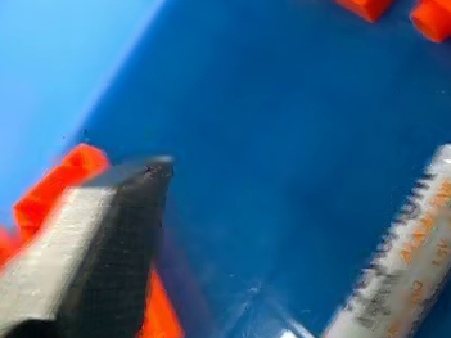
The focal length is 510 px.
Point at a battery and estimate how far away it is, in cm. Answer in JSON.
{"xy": [411, 258], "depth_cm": 10.1}
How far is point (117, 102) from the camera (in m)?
0.176
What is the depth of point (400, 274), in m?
0.101
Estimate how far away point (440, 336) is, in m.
0.106
